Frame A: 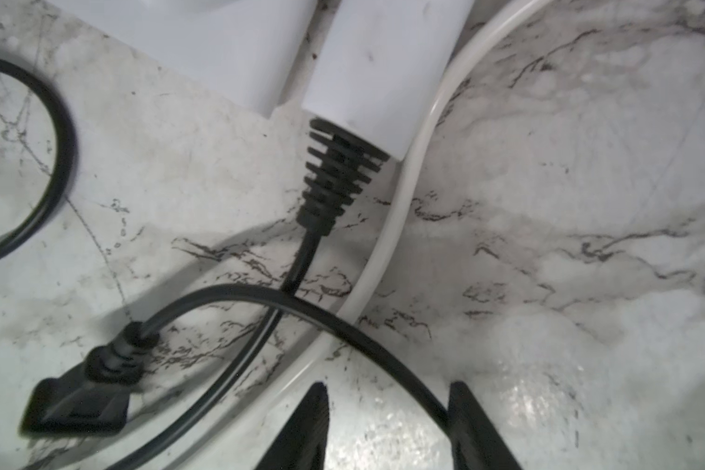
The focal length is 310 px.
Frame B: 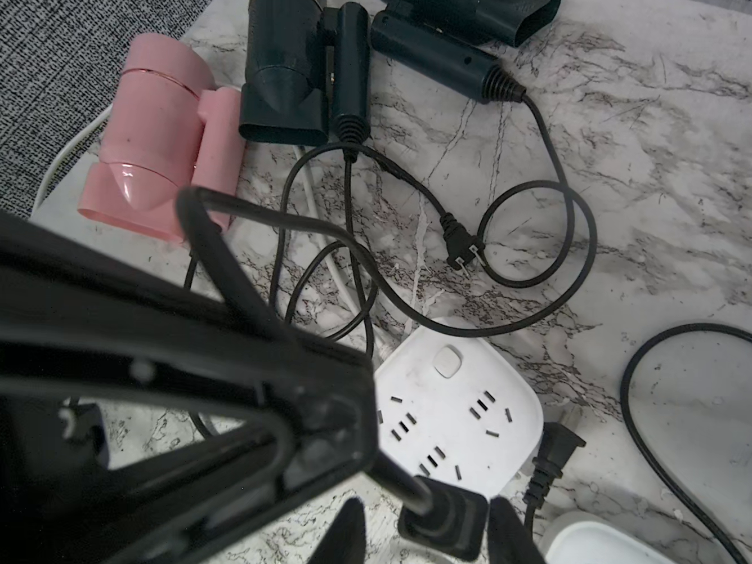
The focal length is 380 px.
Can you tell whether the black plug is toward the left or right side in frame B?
right

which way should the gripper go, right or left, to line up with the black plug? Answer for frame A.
left

